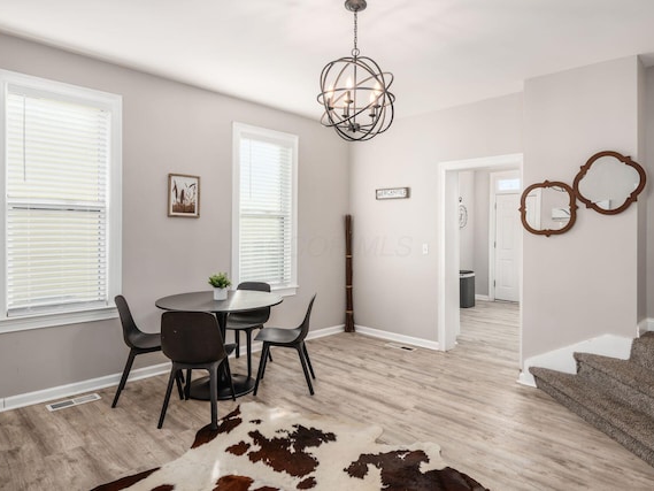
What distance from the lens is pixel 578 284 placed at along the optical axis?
349cm

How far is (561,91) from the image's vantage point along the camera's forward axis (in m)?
3.57

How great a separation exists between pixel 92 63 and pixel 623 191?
4.48m

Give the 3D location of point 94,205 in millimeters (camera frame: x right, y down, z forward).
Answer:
(-1953, -339, 3556)

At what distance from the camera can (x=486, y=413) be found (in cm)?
311

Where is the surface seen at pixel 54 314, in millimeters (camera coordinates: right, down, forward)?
(-2156, 546, 3354)

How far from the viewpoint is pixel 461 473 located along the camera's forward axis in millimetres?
2301

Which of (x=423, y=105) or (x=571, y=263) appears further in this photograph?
(x=423, y=105)

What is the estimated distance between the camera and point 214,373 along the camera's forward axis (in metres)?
2.91

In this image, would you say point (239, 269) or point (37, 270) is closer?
point (37, 270)

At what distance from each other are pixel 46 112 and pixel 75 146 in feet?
1.01

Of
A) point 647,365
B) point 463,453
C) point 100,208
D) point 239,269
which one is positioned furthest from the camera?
point 239,269

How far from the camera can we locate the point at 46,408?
10.5 feet

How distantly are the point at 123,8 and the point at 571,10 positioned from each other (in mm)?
2877

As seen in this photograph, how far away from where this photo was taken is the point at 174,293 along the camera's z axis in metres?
4.04

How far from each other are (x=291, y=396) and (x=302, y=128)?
3186 mm

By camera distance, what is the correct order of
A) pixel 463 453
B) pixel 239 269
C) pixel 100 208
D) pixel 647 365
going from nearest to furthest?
pixel 463 453, pixel 647 365, pixel 100 208, pixel 239 269

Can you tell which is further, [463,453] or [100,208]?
[100,208]

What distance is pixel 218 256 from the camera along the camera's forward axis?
4.38 metres

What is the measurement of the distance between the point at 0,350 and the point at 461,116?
4711 mm

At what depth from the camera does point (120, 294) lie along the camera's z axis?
3.58 metres

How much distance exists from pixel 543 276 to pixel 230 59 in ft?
10.9

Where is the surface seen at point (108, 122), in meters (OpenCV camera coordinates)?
(-1.88, -1.06, 3.63)
